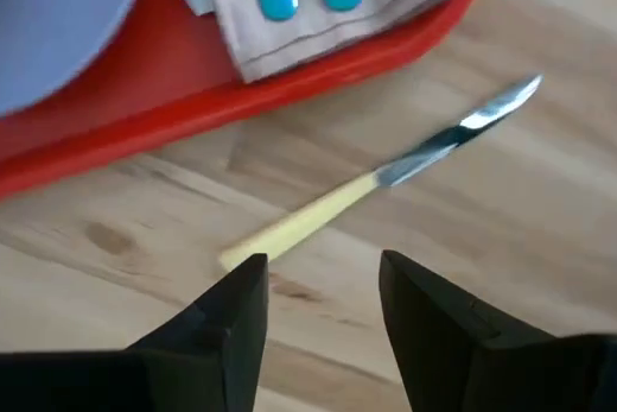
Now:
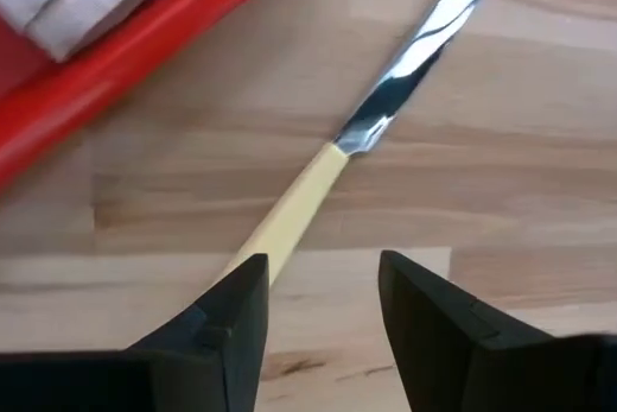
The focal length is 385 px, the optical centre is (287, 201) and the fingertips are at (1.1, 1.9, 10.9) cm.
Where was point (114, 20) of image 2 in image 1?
[280, 72]
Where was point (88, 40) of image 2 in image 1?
[263, 79]
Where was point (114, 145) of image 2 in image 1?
[253, 130]
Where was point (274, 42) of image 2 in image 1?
[366, 105]
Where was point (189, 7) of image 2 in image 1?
[327, 76]
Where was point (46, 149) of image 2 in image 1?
[222, 124]
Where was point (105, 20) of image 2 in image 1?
[275, 73]
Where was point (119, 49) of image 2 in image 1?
[277, 87]
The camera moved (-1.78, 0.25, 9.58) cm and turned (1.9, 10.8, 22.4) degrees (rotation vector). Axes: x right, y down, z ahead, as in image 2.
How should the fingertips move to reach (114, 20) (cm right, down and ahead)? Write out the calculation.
In image 1: (280, 72)
Lens distortion: small
Corrected for the turn = (280, 72) rotated by (-1.9, -10.8, -22.4) degrees = (161, 109)
Disparity in y = 109 - 20 = 89 px
Pixels from centre = 109 - 201 = -92 px
Depth = (focal length · move down - pixels from centre · move ahead) / disparity = (385 · 0.25 - (-92) · 9.58) / 89 = (96.25 - (-881.36)) / 89 = 977.61 / 89 = 11.0 cm
Right of the camera = (x - centre x) · depth / focal length = (114 - 287) · 11.0 / 385 = -4.9 cm
Down from the camera = (y - centre y) · depth / focal length = (20 - 201) · 11.0 / 385 = -5.2 cm
Offset = (right, down, depth) - fingertips = (-4.9, -5.2, 11.0) - (1.1, 1.9, 10.9) = (-6.0, -7.1, 0.1) cm
Would closing now pinch that exact spot? no
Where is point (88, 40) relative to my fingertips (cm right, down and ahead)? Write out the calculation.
In image 1: (263, 79)
Lens distortion: small
Corrected for the turn = (263, 79) rotated by (-1.9, -10.8, -22.4) degrees = (146, 121)
Disparity in y = 121 - 40 = 81 px
Pixels from centre = 121 - 201 = -80 px
Depth = (focal length · move down - pixels from centre · move ahead) / disparity = (385 · 0.25 - (-80) · 9.58) / 81 = (96.25 - (-766.4)) / 81 = 862.65 / 81 = 10.7 cm
Right of the camera = (x - centre x) · depth / focal length = (88 - 287) · 10.7 / 385 = -5.5 cm
Down from the camera = (y - centre y) · depth / focal length = (40 - 201) · 10.7 / 385 = -4.5 cm
Offset = (right, down, depth) - fingertips = (-5.5, -4.5, 10.7) - (1.1, 1.9, 10.9) = (-6.6, -6.4, -0.2) cm
Would closing now pinch that exact spot? no
